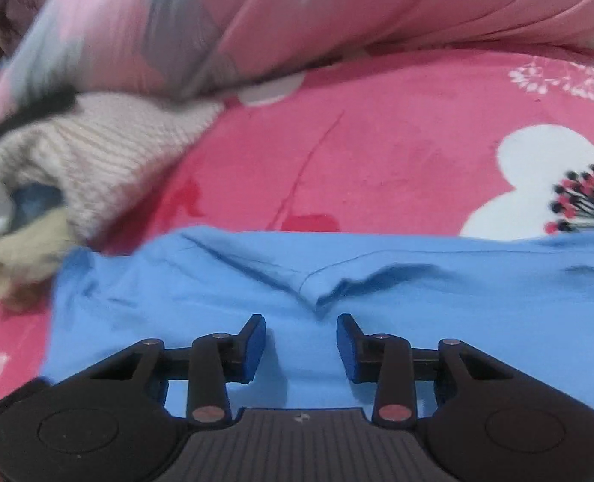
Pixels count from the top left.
Of the spot at pixel (73, 292) and the spot at pixel (267, 382), the camera is closer to the spot at pixel (267, 382).
The spot at pixel (48, 225) has a depth from the camera of 242 millimetres.
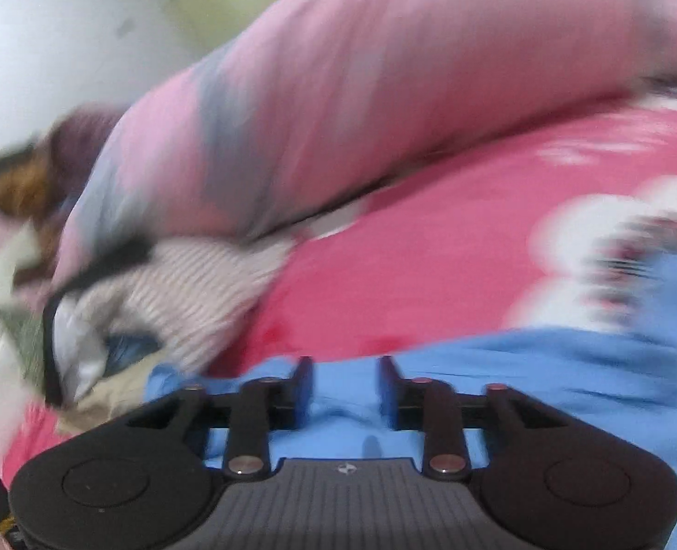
Of the spot at pixel (267, 114) and the spot at pixel (441, 449), the camera is closer to the spot at pixel (441, 449).
The spot at pixel (236, 186) has a depth from the camera of 440 millimetres.
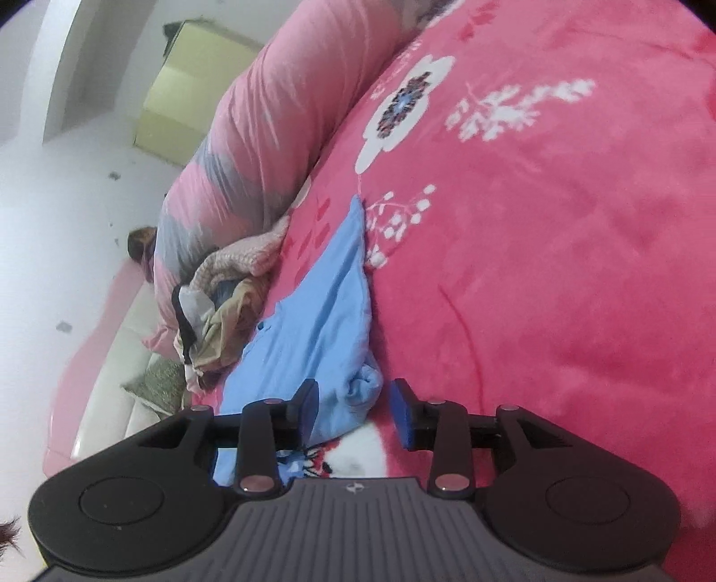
Of the spot at pixel (91, 405) and the spot at pixel (299, 221), the camera is closer to the spot at pixel (299, 221).
The spot at pixel (483, 93) has a depth from the camera of 254 millimetres.
